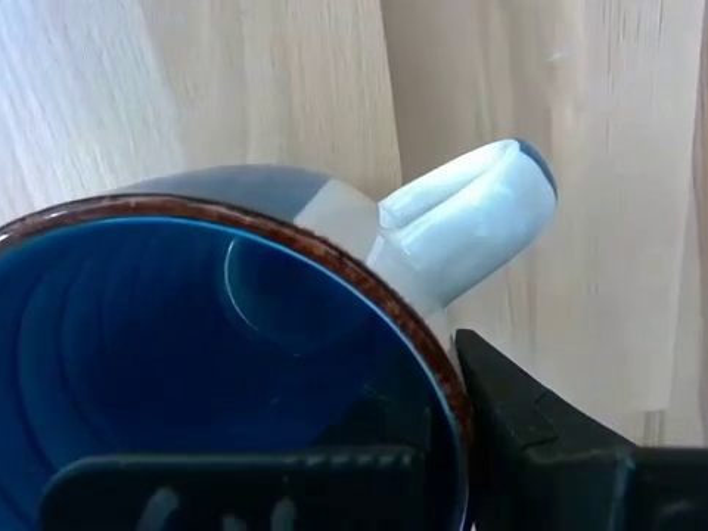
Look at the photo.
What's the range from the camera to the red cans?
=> This photo doesn't show any red cans.
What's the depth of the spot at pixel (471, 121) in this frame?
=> 7.4 in
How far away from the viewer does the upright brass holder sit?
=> I can't spot any upright brass holder.
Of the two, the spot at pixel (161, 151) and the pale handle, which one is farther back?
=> The spot at pixel (161, 151)
